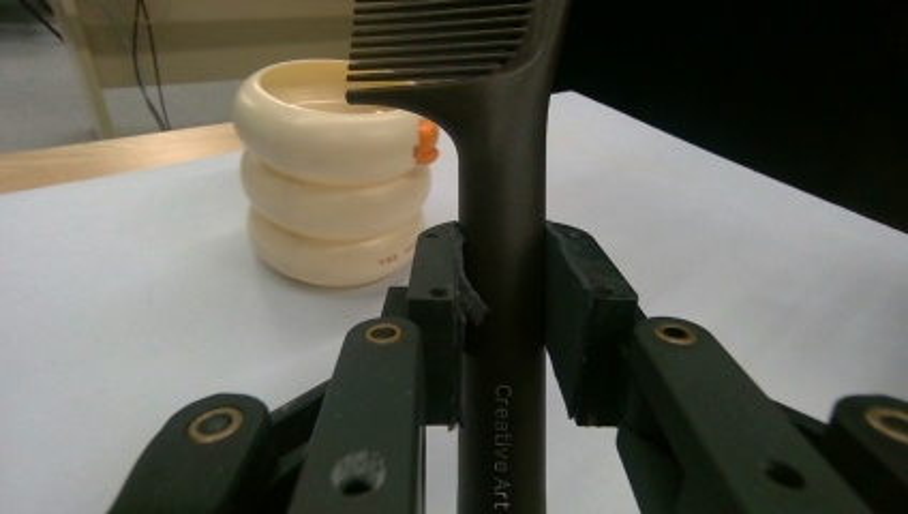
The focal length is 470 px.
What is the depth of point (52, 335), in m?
0.211
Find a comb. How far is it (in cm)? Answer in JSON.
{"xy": [452, 58], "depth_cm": 8.8}
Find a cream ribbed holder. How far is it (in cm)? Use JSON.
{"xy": [339, 157], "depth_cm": 20.7}
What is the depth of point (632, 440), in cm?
7.4
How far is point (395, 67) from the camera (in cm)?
8.9
